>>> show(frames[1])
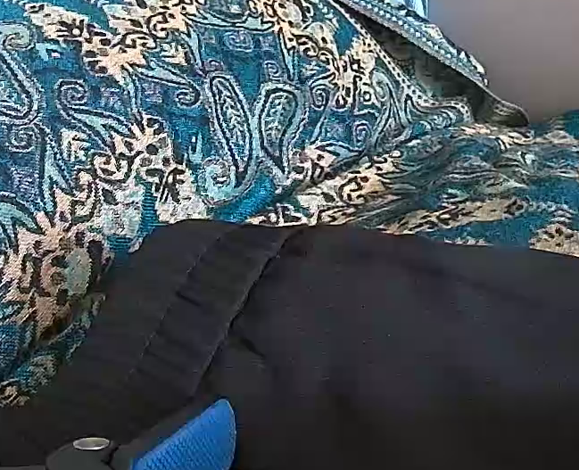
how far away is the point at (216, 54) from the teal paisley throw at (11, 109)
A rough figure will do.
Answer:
12 cm
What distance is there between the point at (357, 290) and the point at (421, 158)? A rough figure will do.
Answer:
23 cm
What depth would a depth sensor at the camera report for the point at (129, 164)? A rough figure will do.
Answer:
30 cm
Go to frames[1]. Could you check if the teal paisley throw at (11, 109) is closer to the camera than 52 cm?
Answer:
yes
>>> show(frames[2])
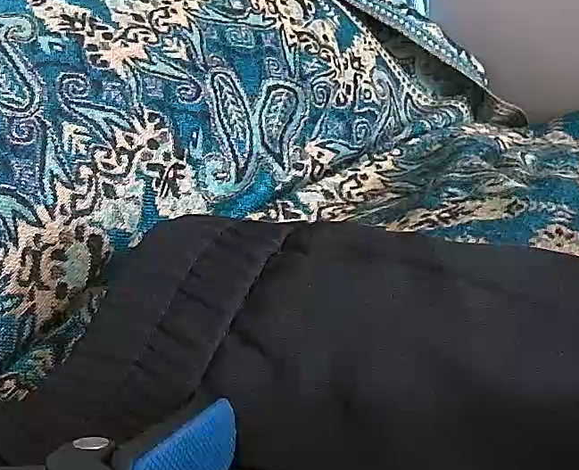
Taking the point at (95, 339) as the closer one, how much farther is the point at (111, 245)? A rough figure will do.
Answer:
9 cm
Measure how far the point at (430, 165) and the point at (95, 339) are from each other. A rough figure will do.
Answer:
23 cm
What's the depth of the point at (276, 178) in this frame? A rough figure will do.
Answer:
33 cm
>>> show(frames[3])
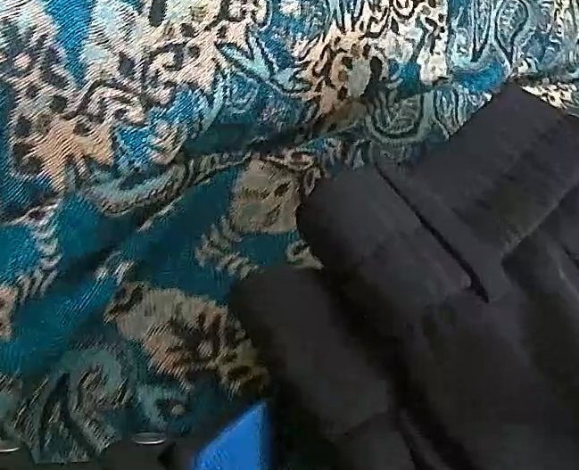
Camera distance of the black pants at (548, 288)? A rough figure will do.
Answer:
18 cm
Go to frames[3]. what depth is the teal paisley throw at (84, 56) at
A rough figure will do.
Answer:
19 cm
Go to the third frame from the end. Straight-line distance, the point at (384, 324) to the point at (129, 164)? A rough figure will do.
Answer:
17 cm
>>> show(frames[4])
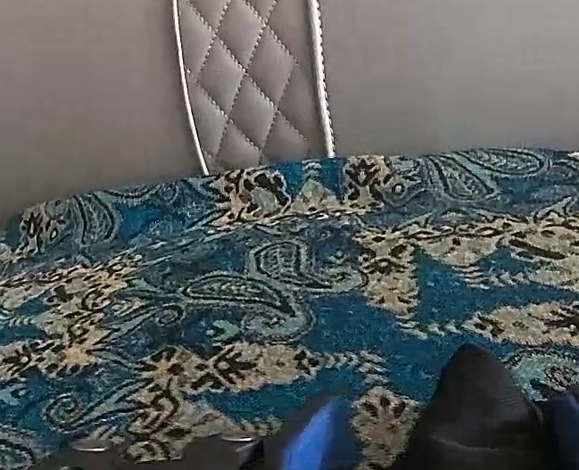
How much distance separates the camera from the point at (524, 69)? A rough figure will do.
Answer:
35 cm
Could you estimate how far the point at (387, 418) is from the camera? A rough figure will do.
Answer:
19 cm
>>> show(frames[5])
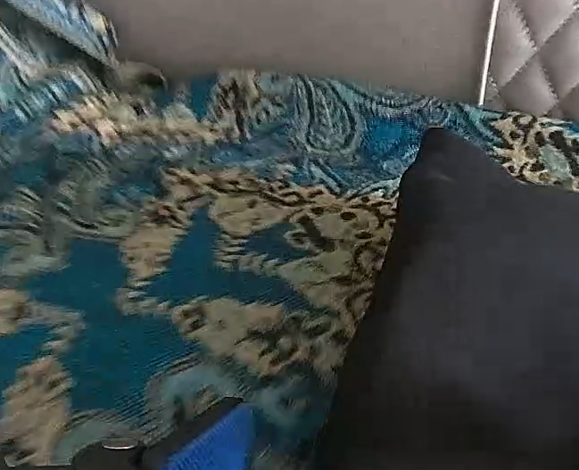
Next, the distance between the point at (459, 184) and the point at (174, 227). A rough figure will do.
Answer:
11 cm
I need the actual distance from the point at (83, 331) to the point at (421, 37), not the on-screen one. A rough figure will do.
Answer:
21 cm
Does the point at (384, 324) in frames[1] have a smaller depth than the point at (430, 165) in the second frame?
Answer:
yes
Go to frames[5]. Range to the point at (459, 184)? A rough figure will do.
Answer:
19 cm
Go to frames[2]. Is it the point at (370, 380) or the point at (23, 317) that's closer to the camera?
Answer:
the point at (370, 380)
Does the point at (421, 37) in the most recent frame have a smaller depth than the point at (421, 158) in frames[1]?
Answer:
yes
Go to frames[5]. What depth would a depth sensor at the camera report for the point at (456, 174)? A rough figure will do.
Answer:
20 cm
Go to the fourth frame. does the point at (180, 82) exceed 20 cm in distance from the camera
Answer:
yes
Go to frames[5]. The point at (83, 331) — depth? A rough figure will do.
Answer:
21 cm
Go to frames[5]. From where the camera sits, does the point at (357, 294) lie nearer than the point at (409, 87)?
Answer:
yes
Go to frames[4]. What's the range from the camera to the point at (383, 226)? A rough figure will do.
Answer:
31 cm
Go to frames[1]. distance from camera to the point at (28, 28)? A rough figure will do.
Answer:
31 cm
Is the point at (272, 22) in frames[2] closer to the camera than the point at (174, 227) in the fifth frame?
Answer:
no
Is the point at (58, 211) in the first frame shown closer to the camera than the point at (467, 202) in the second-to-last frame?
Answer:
yes
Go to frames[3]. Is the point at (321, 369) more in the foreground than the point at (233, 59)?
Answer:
yes
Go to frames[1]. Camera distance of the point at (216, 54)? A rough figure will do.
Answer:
35 cm
